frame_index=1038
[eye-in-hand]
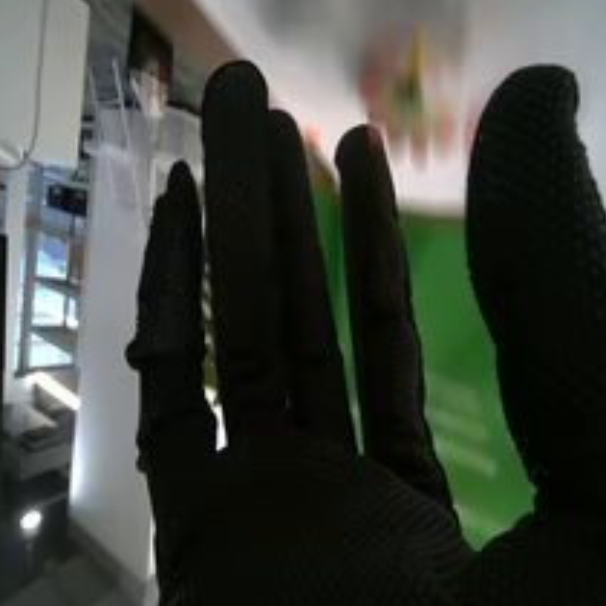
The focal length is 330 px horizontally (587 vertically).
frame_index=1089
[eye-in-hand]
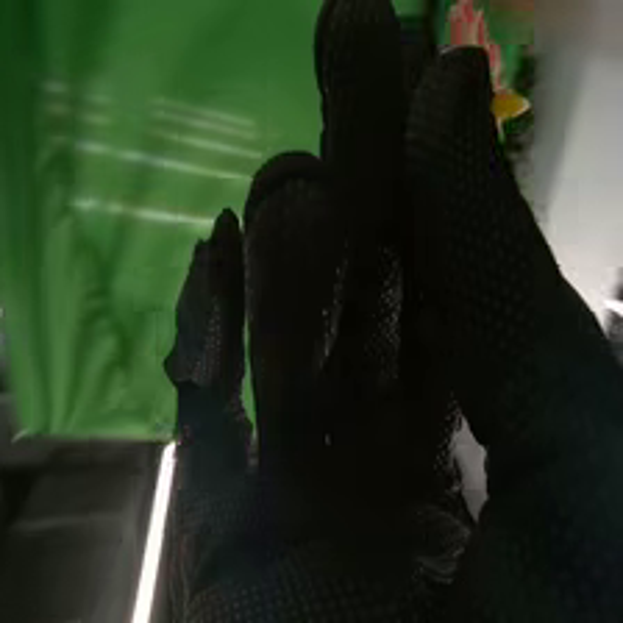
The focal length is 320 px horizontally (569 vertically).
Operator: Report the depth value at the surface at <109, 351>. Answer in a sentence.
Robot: The range from the camera to the surface at <109, 351> is 1.19 m.
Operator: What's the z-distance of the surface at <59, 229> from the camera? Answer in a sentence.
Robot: The distance between the lens and the surface at <59, 229> is 1.05 m.
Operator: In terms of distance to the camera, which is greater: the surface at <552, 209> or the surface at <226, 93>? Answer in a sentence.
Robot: Out of the surface at <552, 209> and the surface at <226, 93>, the one further from the camera is the surface at <552, 209>.
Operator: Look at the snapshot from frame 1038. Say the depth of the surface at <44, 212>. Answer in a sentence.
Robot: The photo places the surface at <44, 212> at a depth of 3.87 m.
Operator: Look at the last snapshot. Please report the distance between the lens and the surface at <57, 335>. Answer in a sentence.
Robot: The surface at <57, 335> sits 1.13 m from the camera.
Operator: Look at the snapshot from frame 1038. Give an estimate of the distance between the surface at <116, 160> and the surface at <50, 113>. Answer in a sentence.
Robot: The vector from the surface at <116, 160> to the surface at <50, 113> has a length of 1.07 m.
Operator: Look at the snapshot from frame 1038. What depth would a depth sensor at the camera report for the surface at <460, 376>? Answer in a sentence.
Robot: In camera coordinates, the surface at <460, 376> has a depth of 1.06 m.
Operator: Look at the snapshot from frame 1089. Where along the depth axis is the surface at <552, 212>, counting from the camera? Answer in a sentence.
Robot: From where the picture was taken, the surface at <552, 212> is about 2.09 m away.
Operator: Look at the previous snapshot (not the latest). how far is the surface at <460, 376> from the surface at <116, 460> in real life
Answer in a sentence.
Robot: The surface at <116, 460> and the surface at <460, 376> sit about 2.86 m from each other.
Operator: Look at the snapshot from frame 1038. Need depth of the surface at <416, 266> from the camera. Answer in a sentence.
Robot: The depth of the surface at <416, 266> is 1.11 m.
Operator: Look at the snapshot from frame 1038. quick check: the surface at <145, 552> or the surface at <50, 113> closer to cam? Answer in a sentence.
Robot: Checking the surface at <145, 552> against the surface at <50, 113>, the one with less depth is the surface at <50, 113>.
